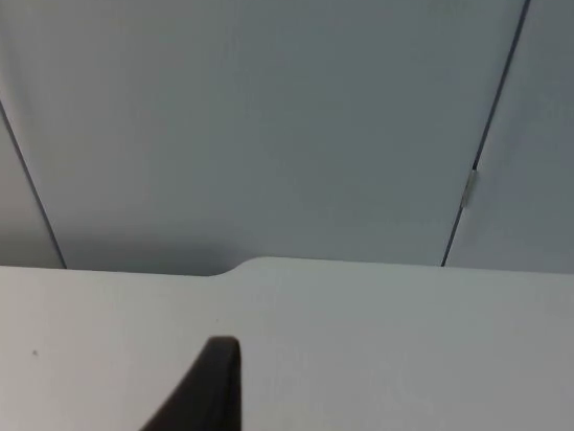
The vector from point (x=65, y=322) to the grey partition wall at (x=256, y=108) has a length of 28.0 centimetres.
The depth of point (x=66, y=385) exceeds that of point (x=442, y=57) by 7.8 centimetres.
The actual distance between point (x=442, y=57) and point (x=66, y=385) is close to 42.0 centimetres.
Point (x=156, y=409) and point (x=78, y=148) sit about 24.6 centimetres from each other.
